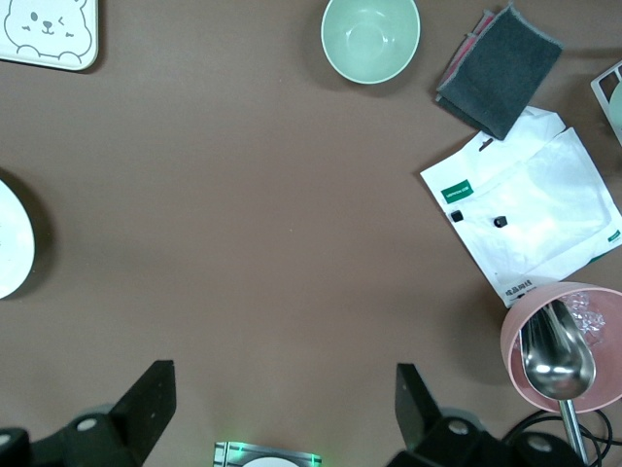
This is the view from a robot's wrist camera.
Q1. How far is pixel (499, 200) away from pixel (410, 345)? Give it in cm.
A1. 27.1 cm

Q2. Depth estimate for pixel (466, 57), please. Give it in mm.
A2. 494 mm

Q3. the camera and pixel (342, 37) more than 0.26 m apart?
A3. Yes

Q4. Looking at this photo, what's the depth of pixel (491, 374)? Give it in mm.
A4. 638 mm

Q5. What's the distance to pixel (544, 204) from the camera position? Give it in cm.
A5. 55.5 cm

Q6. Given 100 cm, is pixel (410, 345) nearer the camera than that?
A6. Yes

